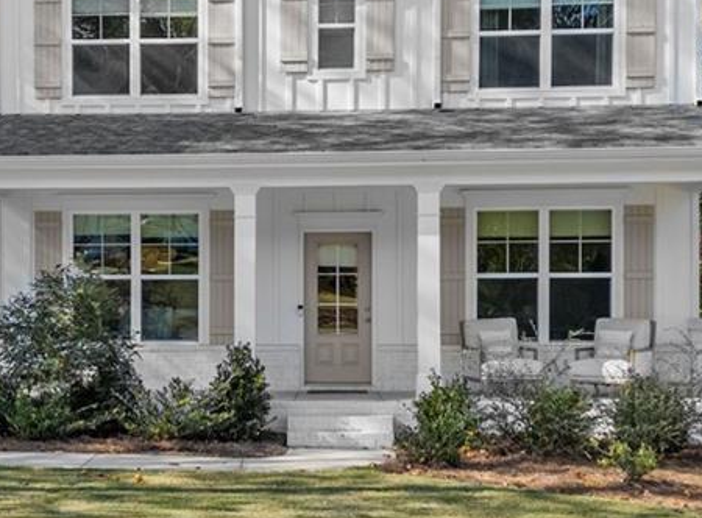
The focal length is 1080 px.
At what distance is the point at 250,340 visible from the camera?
1260 cm

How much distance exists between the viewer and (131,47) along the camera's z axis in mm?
14063

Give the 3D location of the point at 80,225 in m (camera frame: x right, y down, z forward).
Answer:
(-3.63, -0.45, 14.12)

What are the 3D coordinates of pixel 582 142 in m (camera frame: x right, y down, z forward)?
(2.58, -1.33, 12.44)

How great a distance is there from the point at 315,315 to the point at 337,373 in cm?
81

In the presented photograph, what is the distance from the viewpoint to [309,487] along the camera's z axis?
9830 millimetres

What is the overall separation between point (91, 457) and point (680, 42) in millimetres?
8978

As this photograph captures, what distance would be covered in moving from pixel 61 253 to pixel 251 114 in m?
3.15

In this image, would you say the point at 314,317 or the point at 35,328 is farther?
the point at 314,317

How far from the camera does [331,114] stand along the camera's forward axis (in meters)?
14.0

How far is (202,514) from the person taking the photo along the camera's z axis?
8549 millimetres

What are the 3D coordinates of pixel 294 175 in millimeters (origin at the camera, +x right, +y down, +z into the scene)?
(-673, -972, 12442)

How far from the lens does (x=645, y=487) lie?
33.4 ft

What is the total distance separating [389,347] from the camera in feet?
46.6

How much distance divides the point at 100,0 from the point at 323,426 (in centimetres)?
645

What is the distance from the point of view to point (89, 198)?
1402 cm

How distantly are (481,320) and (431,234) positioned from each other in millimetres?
1925

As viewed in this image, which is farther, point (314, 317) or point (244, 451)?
point (314, 317)

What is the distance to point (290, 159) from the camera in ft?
40.4

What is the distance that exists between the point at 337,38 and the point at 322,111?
3.36ft

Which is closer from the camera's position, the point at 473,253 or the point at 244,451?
the point at 244,451
